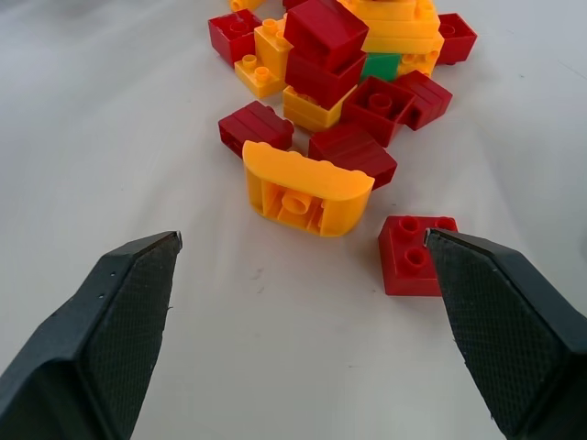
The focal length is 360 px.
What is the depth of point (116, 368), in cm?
6.3
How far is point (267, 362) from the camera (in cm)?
14.1
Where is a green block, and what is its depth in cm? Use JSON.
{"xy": [381, 67], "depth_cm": 20.8}
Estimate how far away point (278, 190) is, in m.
0.161
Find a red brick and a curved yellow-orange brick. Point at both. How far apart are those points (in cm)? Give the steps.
Red brick: pixel (410, 254), depth ≈ 14.9 cm
Curved yellow-orange brick: pixel (304, 192), depth ≈ 14.9 cm
Offset across the image ≈ 5.1 cm
Depth offset = 14.9 - 14.9 = 0.0 cm
Distance = sqrt(offset across the image^2 + depth offset^2) = sqrt(5.1^2 + 0.0^2) = 5.1 cm
